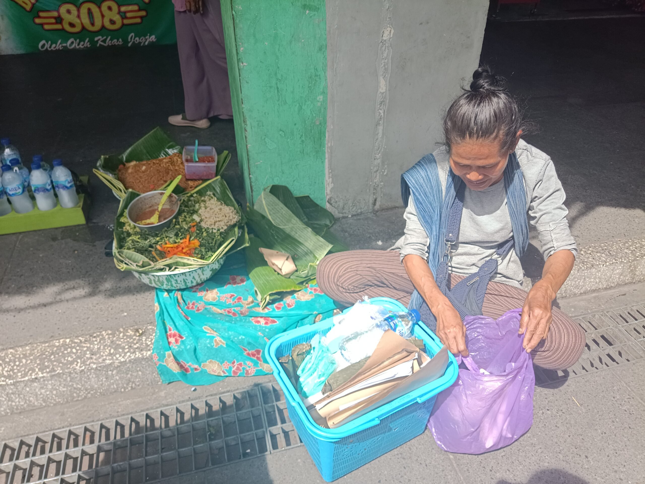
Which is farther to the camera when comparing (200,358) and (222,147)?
(222,147)

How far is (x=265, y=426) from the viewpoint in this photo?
209 cm

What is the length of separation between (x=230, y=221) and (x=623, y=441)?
2174 mm

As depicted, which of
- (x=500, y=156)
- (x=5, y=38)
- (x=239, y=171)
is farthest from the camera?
(x=5, y=38)

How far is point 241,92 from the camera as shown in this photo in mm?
2488

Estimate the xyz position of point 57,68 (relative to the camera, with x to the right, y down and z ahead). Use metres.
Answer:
(-3.14, -2.05, 5.48)

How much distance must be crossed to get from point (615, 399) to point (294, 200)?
6.55 feet

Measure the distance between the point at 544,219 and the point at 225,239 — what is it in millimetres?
1591

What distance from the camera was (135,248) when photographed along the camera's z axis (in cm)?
242

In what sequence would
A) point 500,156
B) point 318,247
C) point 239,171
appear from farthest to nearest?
point 239,171 > point 318,247 > point 500,156

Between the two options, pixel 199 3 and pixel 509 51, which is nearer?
pixel 199 3

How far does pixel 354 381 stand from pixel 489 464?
2.62 ft

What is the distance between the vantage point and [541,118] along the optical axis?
4410mm

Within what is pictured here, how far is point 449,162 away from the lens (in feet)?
6.16

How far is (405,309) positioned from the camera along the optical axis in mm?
2041

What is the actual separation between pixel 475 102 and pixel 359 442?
133 cm

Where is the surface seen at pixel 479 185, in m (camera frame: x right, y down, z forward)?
(0.61, -0.22, 1.82)

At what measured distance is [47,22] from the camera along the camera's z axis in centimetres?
576

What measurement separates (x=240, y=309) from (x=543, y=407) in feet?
5.08

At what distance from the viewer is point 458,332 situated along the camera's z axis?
1.79 metres

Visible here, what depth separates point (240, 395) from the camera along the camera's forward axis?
2.24 metres

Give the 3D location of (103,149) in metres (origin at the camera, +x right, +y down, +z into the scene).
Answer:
(-1.81, -0.76, 3.85)

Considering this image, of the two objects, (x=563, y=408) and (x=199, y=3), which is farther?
(x=199, y=3)
